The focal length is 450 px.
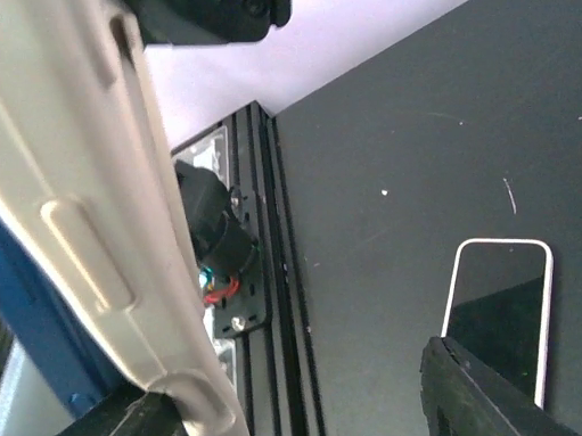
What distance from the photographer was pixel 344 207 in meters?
0.511

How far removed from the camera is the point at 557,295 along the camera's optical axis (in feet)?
1.120

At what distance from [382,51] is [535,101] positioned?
25.2 cm

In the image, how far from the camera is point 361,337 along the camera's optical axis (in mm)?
414

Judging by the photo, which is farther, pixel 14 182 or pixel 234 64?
pixel 234 64

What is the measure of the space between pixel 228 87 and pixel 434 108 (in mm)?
351

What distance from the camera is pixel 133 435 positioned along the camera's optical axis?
0.060 meters

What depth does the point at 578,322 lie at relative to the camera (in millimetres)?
324

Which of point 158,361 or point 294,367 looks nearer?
point 158,361

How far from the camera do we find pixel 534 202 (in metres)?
0.391

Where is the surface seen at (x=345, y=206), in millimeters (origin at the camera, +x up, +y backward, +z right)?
(13, -511, 63)

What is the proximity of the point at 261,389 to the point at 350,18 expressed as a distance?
52.5 centimetres

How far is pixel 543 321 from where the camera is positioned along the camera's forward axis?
12.86 inches

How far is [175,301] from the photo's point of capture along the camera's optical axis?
0.227 feet

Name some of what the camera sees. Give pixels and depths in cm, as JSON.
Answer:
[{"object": "case", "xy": [88, 194], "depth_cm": 5.6}]

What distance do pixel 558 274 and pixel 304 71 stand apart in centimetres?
49.9

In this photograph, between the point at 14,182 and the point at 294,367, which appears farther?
the point at 294,367

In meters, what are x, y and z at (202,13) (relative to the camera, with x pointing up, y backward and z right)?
(0.058, -0.125, -0.025)
